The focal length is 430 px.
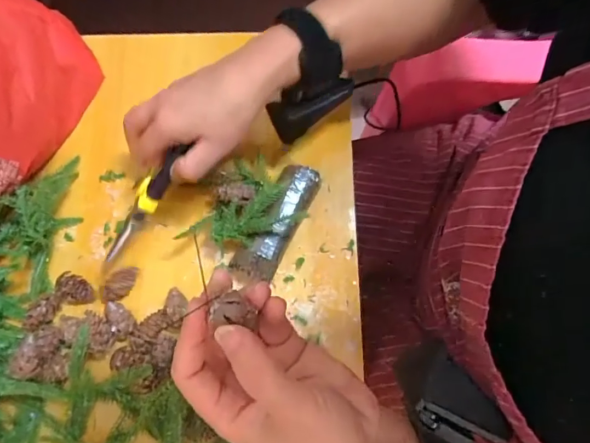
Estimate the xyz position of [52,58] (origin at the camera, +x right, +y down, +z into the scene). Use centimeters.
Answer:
(-21.6, -14.5, 37.7)

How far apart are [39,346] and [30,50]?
24.7 cm

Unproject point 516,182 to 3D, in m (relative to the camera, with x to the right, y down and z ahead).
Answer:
(0.119, -0.021, 0.238)

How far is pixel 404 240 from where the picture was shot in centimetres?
46.1

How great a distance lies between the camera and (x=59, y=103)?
1.231 ft

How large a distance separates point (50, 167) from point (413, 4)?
358 millimetres

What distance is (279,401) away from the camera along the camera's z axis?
0.198 meters

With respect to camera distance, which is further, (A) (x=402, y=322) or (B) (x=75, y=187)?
(A) (x=402, y=322)

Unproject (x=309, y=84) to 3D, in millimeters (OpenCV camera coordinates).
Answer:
(11, -108, 340)

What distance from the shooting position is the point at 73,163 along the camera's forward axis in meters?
0.406

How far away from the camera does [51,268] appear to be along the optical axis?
0.387 meters

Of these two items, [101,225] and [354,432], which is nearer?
[354,432]

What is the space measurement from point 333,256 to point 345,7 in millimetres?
205

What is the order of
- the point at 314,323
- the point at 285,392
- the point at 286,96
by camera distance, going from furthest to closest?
the point at 314,323 > the point at 286,96 > the point at 285,392

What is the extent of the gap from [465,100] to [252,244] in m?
0.290

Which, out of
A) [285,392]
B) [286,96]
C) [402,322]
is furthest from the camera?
[402,322]

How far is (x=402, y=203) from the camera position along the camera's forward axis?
1.520ft

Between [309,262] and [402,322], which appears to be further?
[402,322]

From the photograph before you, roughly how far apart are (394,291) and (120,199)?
0.293 meters

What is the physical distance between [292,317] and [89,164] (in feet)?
0.799

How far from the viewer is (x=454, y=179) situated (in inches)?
17.91

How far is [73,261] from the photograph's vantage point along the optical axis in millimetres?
388

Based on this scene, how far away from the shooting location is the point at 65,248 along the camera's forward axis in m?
0.392
